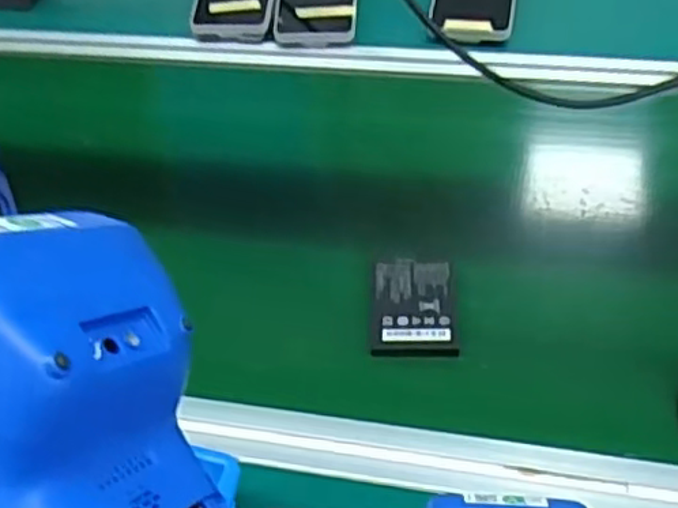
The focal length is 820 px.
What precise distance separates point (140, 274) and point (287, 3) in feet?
2.15

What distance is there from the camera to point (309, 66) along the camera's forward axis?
805mm

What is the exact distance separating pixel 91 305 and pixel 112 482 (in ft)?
0.17

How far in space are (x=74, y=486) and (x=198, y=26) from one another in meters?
0.69

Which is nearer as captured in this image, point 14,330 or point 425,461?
point 14,330

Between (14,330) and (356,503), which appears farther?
(356,503)

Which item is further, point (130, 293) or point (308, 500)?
point (308, 500)

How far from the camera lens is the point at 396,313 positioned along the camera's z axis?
0.55 m

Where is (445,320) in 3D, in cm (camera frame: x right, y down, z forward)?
(7.1, 4.5, 54.5)

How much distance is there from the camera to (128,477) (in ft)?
0.75

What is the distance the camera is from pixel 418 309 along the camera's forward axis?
0.56 meters

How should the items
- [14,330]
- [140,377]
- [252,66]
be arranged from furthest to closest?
[252,66], [140,377], [14,330]

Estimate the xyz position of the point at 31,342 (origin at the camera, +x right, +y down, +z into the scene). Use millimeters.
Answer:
(-77, 22, 200)

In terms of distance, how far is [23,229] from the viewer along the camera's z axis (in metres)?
0.23

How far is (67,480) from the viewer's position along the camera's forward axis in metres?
0.21

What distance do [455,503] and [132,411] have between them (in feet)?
0.70

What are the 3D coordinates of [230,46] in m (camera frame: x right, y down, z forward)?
(-0.108, -0.203, 0.818)

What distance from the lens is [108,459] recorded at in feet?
0.74

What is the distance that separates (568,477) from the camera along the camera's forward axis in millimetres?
461

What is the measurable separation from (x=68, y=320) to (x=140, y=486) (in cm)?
5.5

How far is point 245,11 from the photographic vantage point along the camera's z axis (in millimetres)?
841

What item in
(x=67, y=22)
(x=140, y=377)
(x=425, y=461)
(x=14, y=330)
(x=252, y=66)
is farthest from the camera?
(x=67, y=22)

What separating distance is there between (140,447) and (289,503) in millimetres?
253
